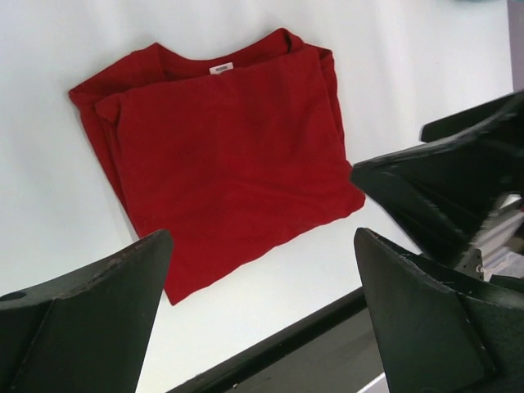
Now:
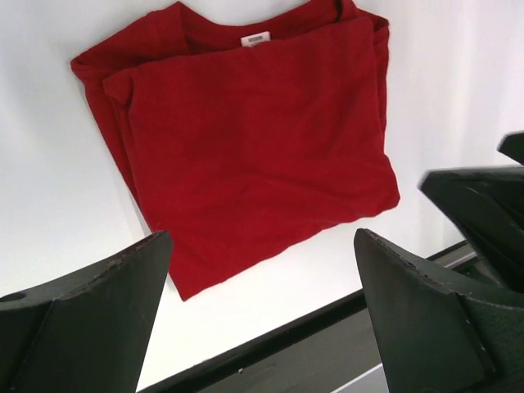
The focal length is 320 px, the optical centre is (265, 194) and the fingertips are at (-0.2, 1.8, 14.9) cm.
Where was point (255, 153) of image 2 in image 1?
[228, 161]
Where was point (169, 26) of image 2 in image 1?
[149, 61]
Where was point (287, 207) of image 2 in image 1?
[263, 209]
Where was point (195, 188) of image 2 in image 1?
[177, 194]
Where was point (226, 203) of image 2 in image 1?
[206, 207]
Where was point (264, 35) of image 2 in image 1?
[228, 65]
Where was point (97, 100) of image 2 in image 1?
[89, 121]
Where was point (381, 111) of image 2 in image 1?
[337, 124]
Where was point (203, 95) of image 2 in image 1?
[180, 113]
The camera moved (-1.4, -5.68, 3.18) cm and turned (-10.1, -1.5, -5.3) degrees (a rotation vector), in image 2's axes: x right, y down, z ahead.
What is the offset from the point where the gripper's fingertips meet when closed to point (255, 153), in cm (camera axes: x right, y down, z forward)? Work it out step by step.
Same point in image 1: (228, 161)
Lens distortion: small
Without the rotation = (228, 161) rotated by (10.1, 1.5, 5.3) degrees = (241, 100)
Shift in y = 100 - 153 = -53 px
Pixels from centre = 100 - 194 = -94 px
Depth = (focal length * move down - pixels from centre * move ahead) / shift = (320 * (-5.68) - (-94) * 3.18) / (-53) = (-1817.6 - (-298.92)) / (-53) = -1518.68 / (-53) = 28.7 cm
Right of the camera = (x - centre x) * depth / focal length = (255 - 265) * 28.7 / 320 = -0.9 cm
Down from the camera = (y - centre y) * depth / focal length = (153 - 194) * 28.7 / 320 = -3.7 cm
From the fingertips = (right, down, depth) - fingertips = (-0.9, -3.7, 28.7) - (-0.2, 1.8, 14.9) = (-0.7, -5.5, 13.8) cm
If I closed now, would that point be between the fingertips? no
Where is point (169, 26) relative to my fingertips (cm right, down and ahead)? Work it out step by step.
Same point in image 1: (149, 61)
Lens distortion: small
Without the rotation = (149, 61) rotated by (10.1, 1.5, 5.3) degrees = (164, -21)
Shift in y = -21 - 26 = -47 px
Pixels from centre = -21 - 194 = -215 px
Depth = (focal length * move down - pixels from centre * move ahead) / shift = (320 * (-5.68) - (-215) * 3.18) / (-47) = (-1817.6 - (-683.7)) / (-47) = -1133.9 / (-47) = 24.1 cm
Right of the camera = (x - centre x) * depth / focal length = (169 - 265) * 24.1 / 320 = -7.2 cm
Down from the camera = (y - centre y) * depth / focal length = (26 - 194) * 24.1 / 320 = -12.7 cm
From the fingertips = (right, down, depth) - fingertips = (-7.2, -12.7, 24.1) - (-0.2, 1.8, 14.9) = (-7.0, -14.5, 9.2) cm
If I closed now, would that point be between the fingertips? no
